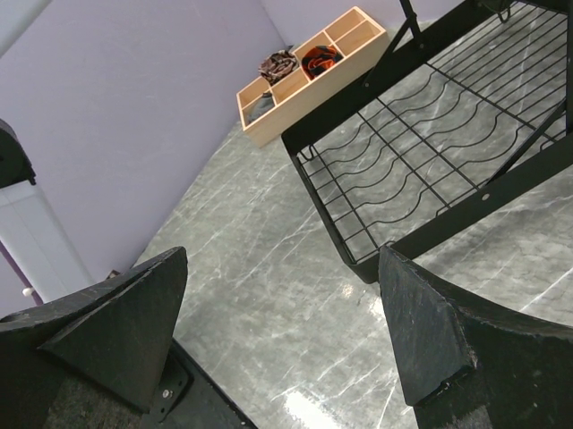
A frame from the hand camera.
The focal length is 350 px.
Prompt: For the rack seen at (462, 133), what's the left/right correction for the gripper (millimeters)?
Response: 224 millimeters right

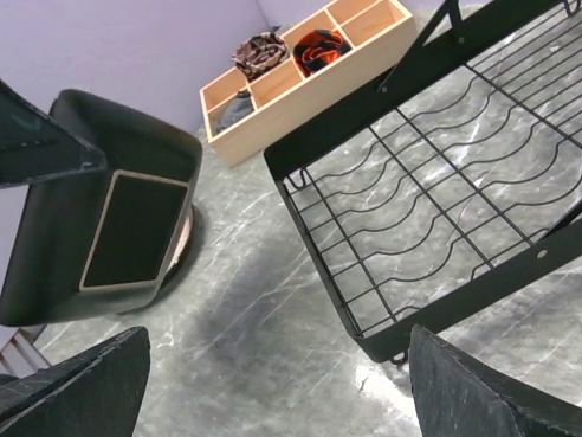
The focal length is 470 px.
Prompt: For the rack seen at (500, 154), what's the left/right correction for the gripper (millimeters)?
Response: 209 millimeters right

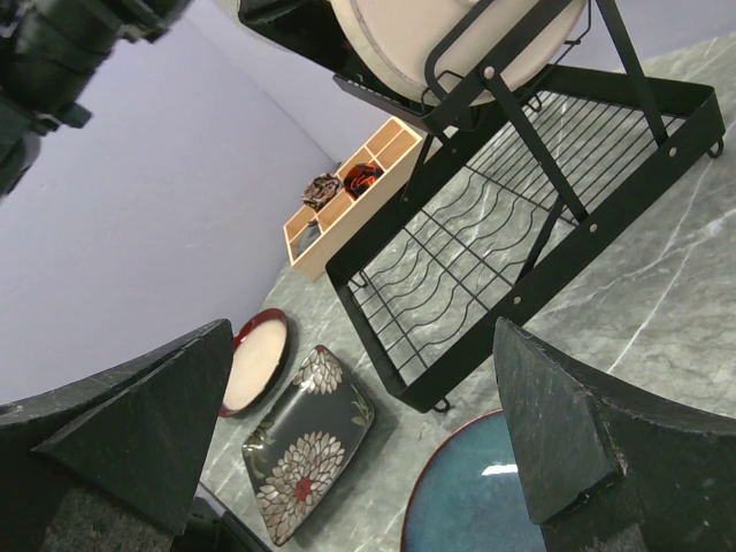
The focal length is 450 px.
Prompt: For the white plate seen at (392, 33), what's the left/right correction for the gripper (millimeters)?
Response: 14 millimeters right

